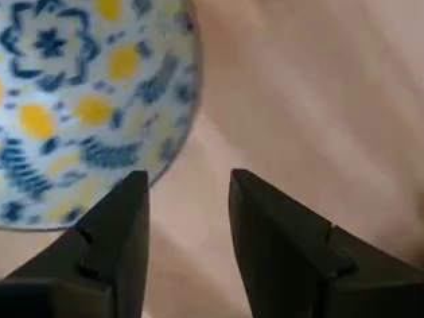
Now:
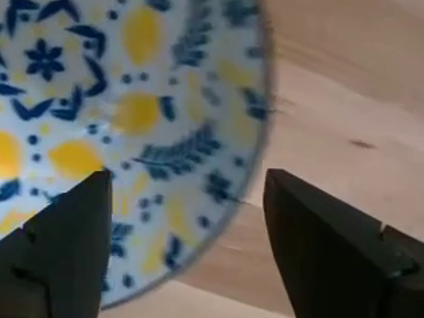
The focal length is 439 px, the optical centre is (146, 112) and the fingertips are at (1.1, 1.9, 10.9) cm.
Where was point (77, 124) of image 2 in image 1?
[50, 96]
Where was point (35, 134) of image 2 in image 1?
[17, 89]
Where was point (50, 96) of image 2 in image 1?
[41, 69]
